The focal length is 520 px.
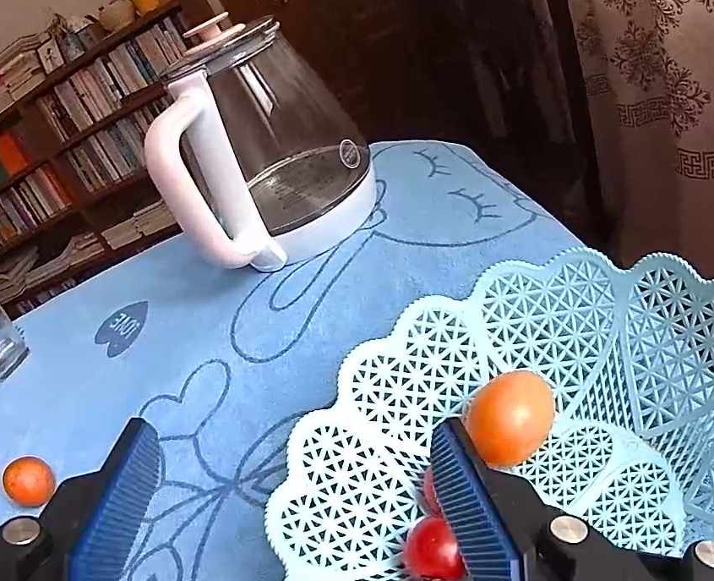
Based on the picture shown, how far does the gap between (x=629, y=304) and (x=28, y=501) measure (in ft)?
1.261

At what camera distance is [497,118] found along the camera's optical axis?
1.239m

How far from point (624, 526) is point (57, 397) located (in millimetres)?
432

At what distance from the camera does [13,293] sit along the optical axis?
2.116 m

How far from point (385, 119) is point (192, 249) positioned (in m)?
1.609

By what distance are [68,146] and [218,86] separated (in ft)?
6.004

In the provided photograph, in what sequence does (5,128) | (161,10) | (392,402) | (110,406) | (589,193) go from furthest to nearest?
(5,128) → (161,10) → (589,193) → (110,406) → (392,402)

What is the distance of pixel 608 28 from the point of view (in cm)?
83.9

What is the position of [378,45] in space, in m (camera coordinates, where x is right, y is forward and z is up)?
(0.100, 1.816, 0.923)

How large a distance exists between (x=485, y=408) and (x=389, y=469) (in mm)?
50

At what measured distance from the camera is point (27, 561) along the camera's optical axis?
61mm

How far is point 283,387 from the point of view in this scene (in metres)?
0.310

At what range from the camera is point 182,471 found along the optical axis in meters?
0.283

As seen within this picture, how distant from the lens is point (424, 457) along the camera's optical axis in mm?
228

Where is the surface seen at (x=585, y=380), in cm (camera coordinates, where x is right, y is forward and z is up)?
(10.9, 22.7, -4.2)

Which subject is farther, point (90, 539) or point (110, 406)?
point (110, 406)

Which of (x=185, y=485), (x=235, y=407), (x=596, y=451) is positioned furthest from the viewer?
(x=235, y=407)

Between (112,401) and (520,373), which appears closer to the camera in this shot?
(520,373)

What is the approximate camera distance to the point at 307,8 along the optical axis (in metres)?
1.731

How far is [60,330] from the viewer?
50.3 cm

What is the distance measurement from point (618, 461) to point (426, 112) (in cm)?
192.1

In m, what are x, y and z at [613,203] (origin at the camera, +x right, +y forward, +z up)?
(0.614, 1.119, 0.204)
